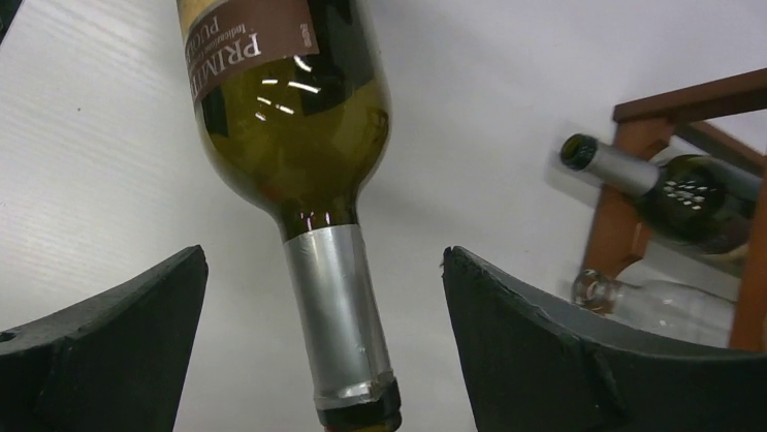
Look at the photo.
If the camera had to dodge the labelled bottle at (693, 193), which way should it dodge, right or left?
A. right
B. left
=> B.
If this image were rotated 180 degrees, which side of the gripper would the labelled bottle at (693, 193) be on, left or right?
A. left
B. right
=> A.
